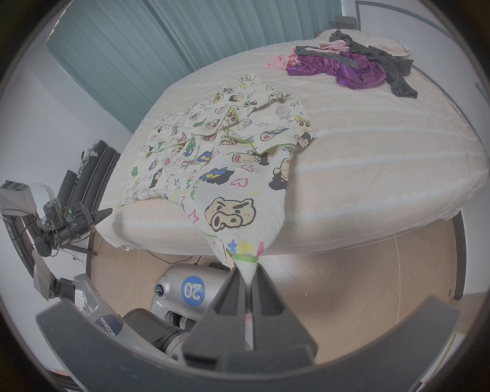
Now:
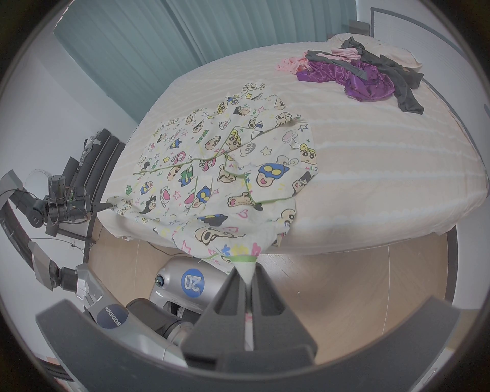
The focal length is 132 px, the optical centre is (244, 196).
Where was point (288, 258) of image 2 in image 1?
[292, 259]
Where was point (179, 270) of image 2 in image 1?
[179, 278]
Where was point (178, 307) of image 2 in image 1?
[180, 317]
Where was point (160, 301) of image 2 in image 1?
[160, 312]
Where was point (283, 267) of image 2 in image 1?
[288, 268]
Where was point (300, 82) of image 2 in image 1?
[291, 76]
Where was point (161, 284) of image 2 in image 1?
[161, 293]
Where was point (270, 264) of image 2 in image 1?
[274, 266]
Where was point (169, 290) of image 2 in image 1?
[169, 300]
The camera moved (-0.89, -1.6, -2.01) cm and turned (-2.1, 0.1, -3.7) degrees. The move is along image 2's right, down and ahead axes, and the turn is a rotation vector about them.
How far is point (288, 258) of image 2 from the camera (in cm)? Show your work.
Match in image 1: (292, 259)
Lens distortion: too large to triangulate
Depth ≈ 54.7 cm
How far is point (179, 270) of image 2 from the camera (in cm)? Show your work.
Match in image 1: (179, 278)
Lens distortion: too large to triangulate
Depth ≈ 40.8 cm
